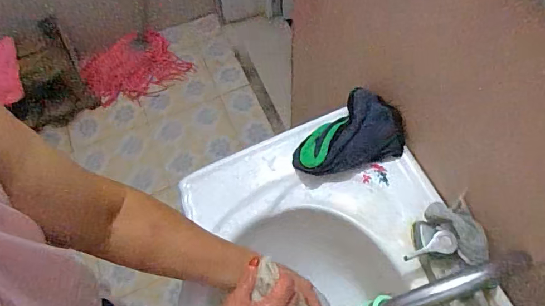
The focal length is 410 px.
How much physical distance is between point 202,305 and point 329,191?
25.4 cm

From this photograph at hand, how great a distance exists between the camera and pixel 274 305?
445 mm

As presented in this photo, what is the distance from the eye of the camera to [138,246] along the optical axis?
442 millimetres

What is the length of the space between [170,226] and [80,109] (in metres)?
1.286

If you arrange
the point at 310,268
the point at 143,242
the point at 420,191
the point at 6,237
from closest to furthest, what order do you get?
the point at 6,237
the point at 143,242
the point at 420,191
the point at 310,268

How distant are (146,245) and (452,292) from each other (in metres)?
0.307

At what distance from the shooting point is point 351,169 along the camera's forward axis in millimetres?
605

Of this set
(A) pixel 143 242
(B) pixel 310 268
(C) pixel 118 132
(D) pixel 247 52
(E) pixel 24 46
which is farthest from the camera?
(D) pixel 247 52

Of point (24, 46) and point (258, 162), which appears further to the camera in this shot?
point (24, 46)

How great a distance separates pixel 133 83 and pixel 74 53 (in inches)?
9.25

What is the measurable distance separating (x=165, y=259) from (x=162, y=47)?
1378 millimetres

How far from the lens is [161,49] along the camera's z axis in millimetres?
1674

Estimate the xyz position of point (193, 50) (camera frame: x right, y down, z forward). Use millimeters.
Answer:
(-328, -428, 1688)

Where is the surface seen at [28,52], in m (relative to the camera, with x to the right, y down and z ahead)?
(-0.834, -0.346, 1.387)

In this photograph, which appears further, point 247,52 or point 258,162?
point 247,52

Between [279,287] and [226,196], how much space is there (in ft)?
0.624

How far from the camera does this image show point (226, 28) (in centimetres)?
170.3

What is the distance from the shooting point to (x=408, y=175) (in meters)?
0.591

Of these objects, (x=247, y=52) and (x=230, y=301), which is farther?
(x=247, y=52)

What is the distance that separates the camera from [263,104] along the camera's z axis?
1533 mm

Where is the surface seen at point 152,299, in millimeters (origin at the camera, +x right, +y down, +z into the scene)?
(-373, 457, 1267)

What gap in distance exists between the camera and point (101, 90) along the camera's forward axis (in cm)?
158.8

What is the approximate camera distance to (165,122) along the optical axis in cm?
159.2
